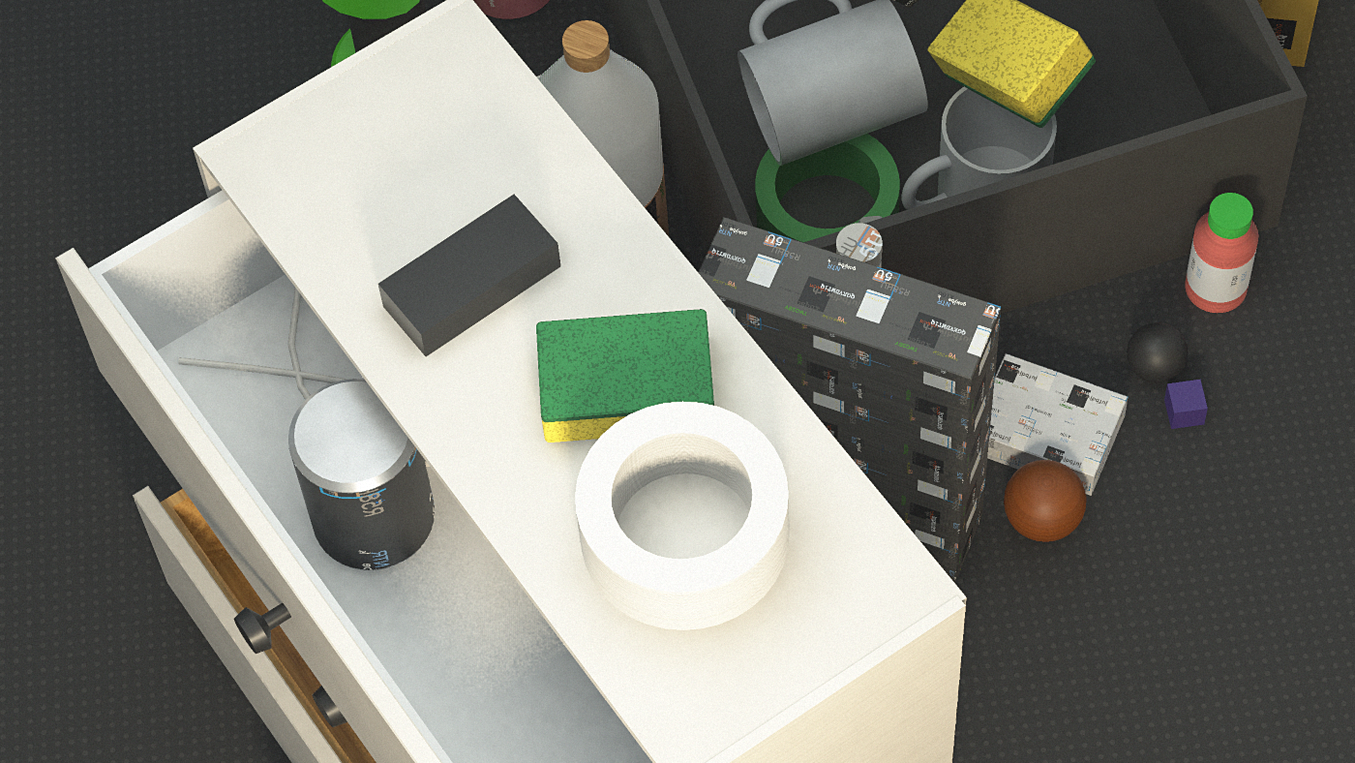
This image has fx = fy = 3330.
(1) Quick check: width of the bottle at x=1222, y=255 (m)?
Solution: 0.04
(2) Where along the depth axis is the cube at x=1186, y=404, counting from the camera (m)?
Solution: 2.34
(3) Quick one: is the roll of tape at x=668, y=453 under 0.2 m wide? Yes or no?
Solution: Yes.
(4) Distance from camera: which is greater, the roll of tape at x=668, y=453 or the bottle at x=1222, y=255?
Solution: bottle
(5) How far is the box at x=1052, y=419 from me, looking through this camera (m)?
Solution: 2.33
